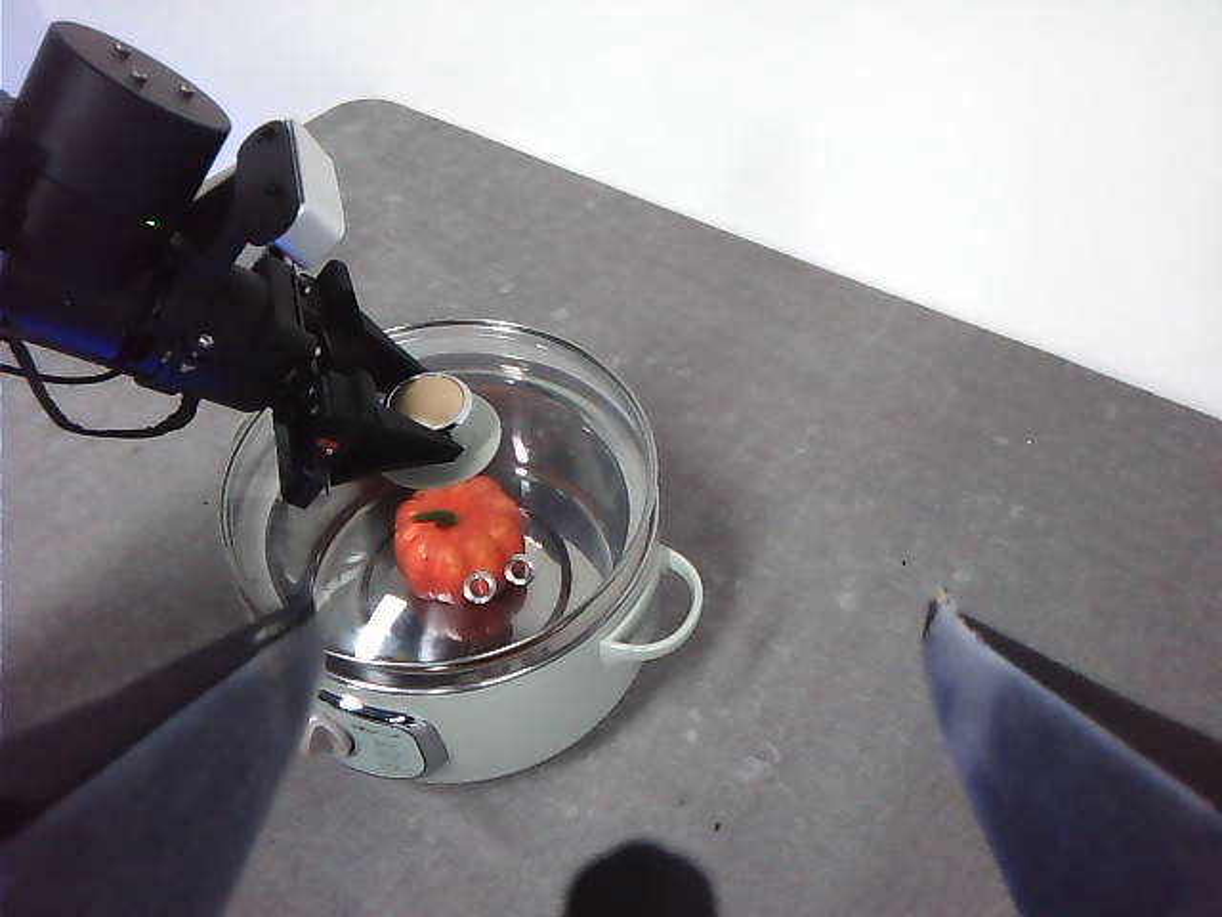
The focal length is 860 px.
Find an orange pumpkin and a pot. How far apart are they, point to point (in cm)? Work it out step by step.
Orange pumpkin: at (455, 530), depth ~ 51.0 cm
Pot: at (440, 692), depth ~ 41.3 cm
Offset across the image ~ 7.0 cm
Depth offset = 51.0 - 41.3 = 9.7 cm
Total distance = sqrt(offset across the image**2 + depth offset**2) = sqrt(7.0**2 + 9.7**2) = 12.0 cm
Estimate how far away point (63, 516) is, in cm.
62.8
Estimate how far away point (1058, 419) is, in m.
0.733
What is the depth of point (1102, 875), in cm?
9.1
